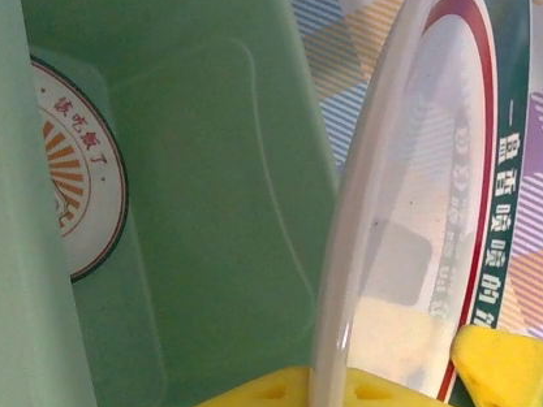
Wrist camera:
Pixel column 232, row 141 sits 16.5 inches from the camera.
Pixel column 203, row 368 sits 16.7 inches from the camera.
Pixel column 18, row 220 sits 6.6 inches from the camera.
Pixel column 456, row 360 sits 7.4 inches from the camera.
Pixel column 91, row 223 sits 16.0 inches from the camera.
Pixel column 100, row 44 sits 17.8 inches from the camera.
